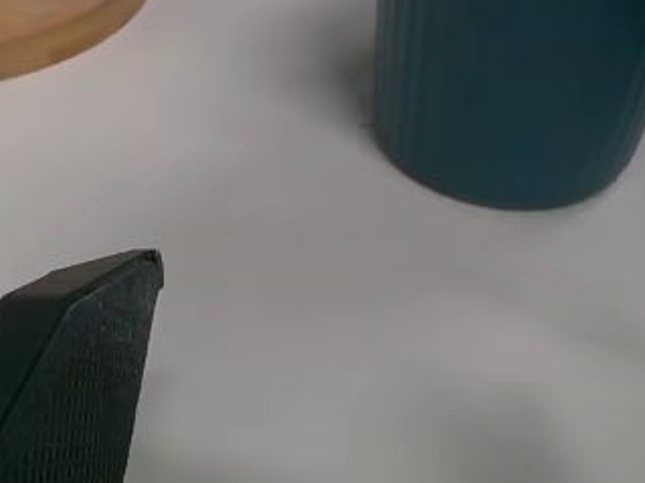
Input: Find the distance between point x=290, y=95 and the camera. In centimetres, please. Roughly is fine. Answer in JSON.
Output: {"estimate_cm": 23}
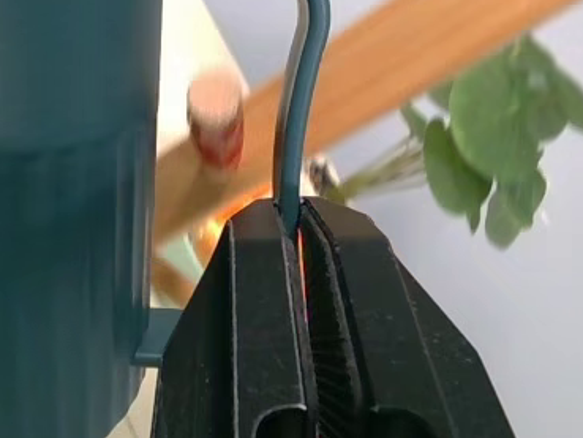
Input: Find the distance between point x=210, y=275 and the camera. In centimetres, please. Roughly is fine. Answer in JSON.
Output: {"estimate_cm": 8}
